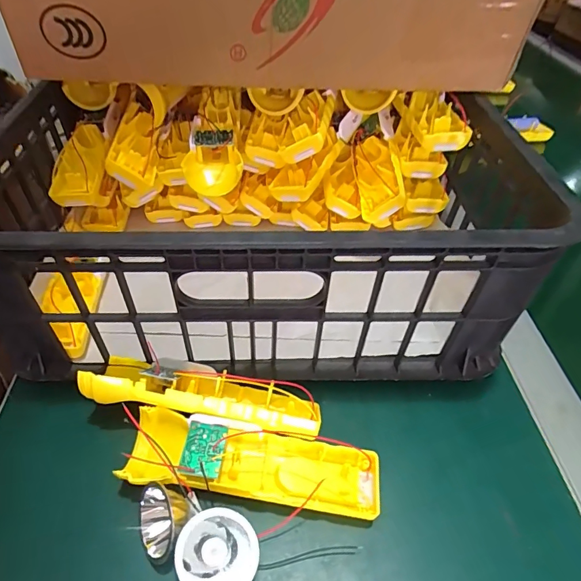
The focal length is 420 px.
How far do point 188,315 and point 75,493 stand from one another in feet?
0.46

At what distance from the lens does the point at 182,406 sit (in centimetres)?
27.4

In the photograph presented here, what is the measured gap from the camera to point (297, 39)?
0.35 metres

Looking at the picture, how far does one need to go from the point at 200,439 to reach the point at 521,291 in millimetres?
229

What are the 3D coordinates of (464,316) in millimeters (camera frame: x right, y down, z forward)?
(118, 20, 296)

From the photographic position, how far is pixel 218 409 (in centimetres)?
27.0

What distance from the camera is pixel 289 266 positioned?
0.26m

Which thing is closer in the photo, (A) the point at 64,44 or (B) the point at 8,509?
(B) the point at 8,509

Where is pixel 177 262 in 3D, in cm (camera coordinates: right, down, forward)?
(-6.8, -1.6, 25.0)

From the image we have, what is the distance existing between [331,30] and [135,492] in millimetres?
380

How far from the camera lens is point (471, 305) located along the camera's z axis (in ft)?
0.94

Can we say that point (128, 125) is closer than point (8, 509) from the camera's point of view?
No

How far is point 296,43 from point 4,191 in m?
0.26

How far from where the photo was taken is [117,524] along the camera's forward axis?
0.25 m

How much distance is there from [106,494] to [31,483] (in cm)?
5.4

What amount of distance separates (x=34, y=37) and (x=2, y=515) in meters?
0.35

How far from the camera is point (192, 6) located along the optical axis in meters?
0.37

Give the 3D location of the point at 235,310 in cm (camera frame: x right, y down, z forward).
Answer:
(-3.8, 1.4, 28.2)

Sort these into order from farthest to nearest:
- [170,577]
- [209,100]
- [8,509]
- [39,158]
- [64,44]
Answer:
[209,100], [39,158], [64,44], [8,509], [170,577]

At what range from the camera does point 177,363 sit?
30.8 cm

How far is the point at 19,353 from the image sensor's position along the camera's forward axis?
0.30 m

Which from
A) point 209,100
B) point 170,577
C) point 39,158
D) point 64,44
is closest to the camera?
point 170,577

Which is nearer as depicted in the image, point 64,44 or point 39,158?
point 64,44
